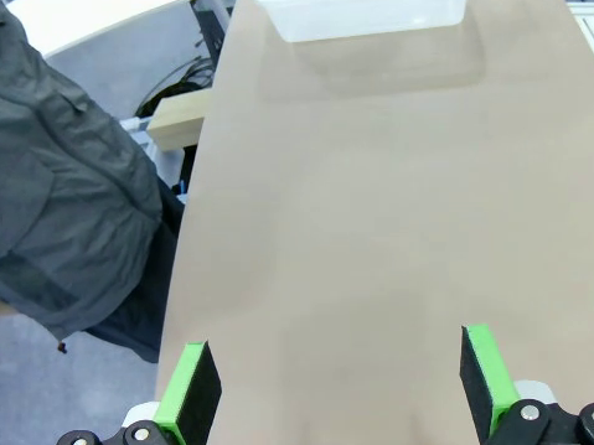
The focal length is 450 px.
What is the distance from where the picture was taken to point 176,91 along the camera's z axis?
2195 millimetres

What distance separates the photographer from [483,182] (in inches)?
19.25

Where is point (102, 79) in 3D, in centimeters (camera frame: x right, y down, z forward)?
(-123.0, -88.1, 255.1)

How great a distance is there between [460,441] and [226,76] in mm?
614

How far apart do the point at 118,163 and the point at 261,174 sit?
238mm

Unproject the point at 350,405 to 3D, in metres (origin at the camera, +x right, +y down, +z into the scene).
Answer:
(0.050, 0.180, 0.416)

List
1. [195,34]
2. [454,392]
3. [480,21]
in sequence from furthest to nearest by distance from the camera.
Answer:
[195,34] → [480,21] → [454,392]

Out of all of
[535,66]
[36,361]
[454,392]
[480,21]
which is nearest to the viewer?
[454,392]

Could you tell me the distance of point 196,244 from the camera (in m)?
0.557

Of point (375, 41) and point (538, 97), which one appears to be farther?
point (375, 41)

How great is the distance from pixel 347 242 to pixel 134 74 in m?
2.384

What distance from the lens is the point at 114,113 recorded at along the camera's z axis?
2338 mm

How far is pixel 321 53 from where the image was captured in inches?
26.18

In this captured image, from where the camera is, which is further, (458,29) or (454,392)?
(458,29)

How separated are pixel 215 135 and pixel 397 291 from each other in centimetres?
34.9

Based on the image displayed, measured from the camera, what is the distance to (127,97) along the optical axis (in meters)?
2.375

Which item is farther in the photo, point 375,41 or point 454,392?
point 375,41

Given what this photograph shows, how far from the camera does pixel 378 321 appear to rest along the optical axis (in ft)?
1.473

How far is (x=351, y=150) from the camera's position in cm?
56.0

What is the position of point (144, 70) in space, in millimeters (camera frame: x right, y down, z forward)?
(-907, -888, 2450)

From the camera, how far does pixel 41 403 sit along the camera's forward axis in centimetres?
157.1

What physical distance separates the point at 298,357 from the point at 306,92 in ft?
1.221

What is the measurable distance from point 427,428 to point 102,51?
3.089 m
